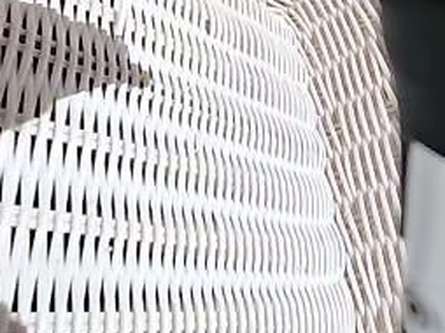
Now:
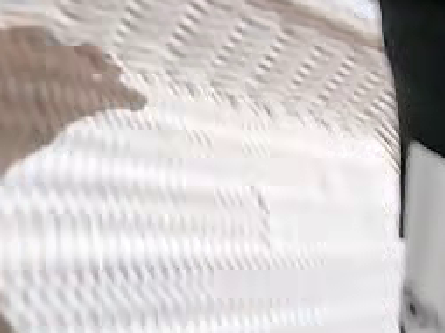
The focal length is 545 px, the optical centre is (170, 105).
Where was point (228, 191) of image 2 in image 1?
out of view
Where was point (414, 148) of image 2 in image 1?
on the gripper
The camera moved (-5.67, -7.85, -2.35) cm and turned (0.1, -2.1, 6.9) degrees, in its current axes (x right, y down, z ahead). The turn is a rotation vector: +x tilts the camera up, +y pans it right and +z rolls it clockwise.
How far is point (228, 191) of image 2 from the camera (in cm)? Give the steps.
In image 1: out of view, so can't triangulate
Depth by eye ≈ 21.9 cm
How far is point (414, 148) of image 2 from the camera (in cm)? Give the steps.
In image 1: it moves with the camera, so can't triangulate
Depth by eye ≈ 6.7 cm
